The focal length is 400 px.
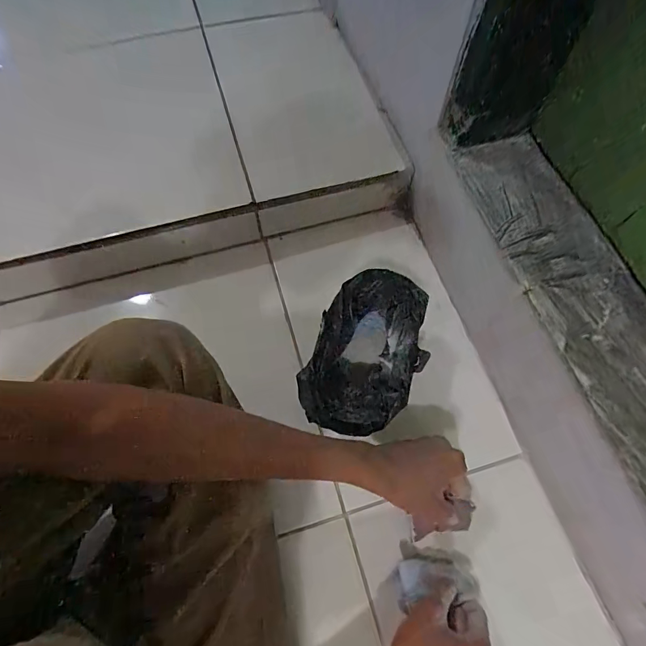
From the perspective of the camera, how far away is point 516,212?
1.489 feet

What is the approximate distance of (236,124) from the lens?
1.518 feet

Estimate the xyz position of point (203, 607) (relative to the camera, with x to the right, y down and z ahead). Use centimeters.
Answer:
(-10.3, 24.6, 34.4)

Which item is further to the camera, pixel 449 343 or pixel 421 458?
pixel 449 343

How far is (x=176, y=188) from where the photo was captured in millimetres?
399

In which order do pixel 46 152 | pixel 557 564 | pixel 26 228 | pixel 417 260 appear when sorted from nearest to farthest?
1. pixel 46 152
2. pixel 557 564
3. pixel 26 228
4. pixel 417 260

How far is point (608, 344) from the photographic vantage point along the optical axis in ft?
1.281

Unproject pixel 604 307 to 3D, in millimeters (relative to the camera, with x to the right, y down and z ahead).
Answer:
(288, -16, 408)

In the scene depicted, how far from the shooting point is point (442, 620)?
377 mm

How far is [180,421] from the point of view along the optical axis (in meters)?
0.307

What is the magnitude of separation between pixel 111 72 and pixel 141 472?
0.269 meters

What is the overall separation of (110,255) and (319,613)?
20.89 inches

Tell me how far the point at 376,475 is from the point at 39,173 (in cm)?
46.5

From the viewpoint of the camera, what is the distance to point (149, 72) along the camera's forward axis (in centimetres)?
19.2

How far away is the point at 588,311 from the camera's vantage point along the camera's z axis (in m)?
0.408

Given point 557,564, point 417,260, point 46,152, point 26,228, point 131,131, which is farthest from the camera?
point 417,260

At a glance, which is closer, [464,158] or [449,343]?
[464,158]

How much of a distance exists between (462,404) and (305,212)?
0.353 m

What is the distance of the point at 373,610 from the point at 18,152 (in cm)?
60.6

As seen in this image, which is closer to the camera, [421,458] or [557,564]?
[421,458]

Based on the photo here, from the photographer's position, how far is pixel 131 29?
0.149 m

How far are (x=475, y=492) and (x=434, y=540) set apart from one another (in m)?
0.075

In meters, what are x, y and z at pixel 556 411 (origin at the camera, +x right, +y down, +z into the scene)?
(0.260, 0.099, 0.445)
